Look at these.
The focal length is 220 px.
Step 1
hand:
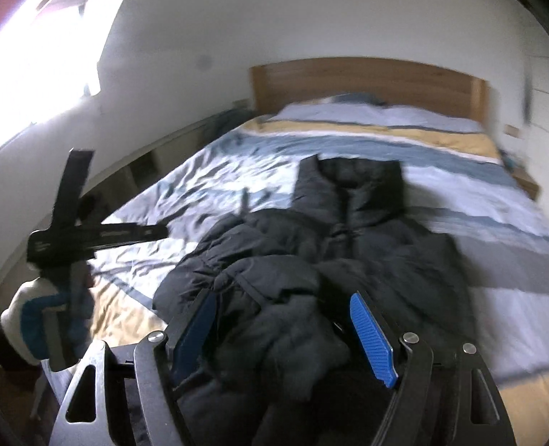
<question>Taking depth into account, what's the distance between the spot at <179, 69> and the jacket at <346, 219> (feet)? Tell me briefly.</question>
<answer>About 5.3 ft.</answer>
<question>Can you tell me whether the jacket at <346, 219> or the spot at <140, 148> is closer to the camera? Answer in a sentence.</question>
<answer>That's the jacket at <346, 219>.</answer>
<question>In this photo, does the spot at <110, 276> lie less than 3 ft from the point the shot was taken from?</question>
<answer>Yes</answer>
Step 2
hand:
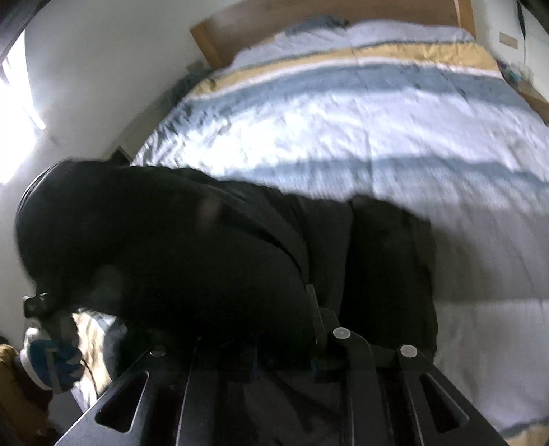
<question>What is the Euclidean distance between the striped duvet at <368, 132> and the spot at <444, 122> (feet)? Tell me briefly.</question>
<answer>Somewhere around 0.6 ft.</answer>
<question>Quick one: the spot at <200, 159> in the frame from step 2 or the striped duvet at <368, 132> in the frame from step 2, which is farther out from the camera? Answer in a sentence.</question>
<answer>The spot at <200, 159> in the frame from step 2 is further away.</answer>
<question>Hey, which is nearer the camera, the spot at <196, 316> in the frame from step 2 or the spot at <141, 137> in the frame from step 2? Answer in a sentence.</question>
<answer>The spot at <196, 316> in the frame from step 2 is in front.</answer>
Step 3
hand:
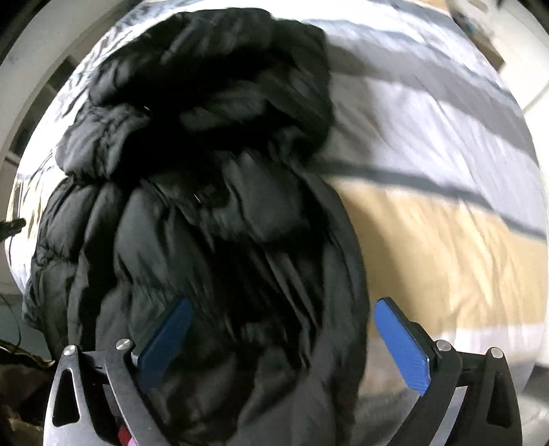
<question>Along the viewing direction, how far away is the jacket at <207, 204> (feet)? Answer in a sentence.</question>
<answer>The jacket at <207, 204> sits about 0.6 ft away.</answer>
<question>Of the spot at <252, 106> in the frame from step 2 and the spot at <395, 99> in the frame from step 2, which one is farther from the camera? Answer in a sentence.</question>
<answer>The spot at <252, 106> in the frame from step 2 is deeper.</answer>
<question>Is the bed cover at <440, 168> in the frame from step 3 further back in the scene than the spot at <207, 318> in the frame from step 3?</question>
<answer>Yes</answer>
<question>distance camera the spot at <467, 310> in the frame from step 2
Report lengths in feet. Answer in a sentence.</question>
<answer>I'd say 0.5 ft.</answer>
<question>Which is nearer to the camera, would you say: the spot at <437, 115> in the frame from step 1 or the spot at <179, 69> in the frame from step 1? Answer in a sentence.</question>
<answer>The spot at <437, 115> in the frame from step 1 is nearer.</answer>
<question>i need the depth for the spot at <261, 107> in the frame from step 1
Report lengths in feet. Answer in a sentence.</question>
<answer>The spot at <261, 107> in the frame from step 1 sits about 5.4 ft away.</answer>
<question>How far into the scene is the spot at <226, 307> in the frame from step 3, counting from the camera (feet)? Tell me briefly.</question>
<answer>Around 0.6 ft.</answer>
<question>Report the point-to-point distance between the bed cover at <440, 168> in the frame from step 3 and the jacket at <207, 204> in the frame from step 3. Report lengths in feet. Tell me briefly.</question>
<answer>approx 0.9 ft</answer>
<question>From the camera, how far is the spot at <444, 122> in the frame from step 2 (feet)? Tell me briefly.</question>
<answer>1.1 ft, roughly.</answer>
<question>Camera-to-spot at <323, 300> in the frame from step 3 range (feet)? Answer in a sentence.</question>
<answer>That's 0.6 ft.</answer>
